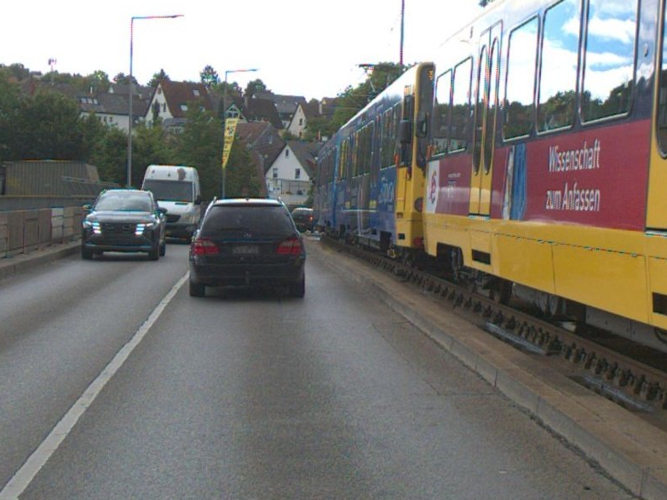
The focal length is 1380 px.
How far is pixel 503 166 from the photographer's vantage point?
14419 mm

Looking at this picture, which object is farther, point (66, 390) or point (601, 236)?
point (66, 390)

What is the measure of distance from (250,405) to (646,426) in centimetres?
325

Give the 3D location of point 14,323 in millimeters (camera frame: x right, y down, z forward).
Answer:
(-3903, 858, 16768)

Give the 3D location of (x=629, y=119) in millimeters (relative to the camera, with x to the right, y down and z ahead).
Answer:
(2040, -861, 9543)

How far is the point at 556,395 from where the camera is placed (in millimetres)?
9951

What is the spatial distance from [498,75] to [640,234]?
236 inches

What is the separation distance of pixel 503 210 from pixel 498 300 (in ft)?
11.1

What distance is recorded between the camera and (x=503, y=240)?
1435cm

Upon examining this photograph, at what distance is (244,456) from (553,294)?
4651 mm

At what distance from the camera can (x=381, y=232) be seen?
28405mm

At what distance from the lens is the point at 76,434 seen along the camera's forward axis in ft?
29.5

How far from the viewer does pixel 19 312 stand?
60.1ft

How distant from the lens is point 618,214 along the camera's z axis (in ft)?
32.3

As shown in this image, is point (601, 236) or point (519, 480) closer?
point (519, 480)

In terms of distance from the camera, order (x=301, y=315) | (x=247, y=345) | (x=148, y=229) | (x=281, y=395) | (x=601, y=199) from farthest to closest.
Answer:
(x=148, y=229), (x=301, y=315), (x=247, y=345), (x=281, y=395), (x=601, y=199)

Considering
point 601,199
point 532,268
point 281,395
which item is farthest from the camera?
point 532,268

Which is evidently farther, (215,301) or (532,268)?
(215,301)

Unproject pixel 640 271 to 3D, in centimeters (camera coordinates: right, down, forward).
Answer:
(206, 13, 934)

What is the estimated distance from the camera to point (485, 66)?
15.9 meters

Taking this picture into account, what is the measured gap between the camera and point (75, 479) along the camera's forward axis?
7619 mm

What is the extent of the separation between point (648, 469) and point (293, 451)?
7.58ft

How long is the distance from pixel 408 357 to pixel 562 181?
286 centimetres
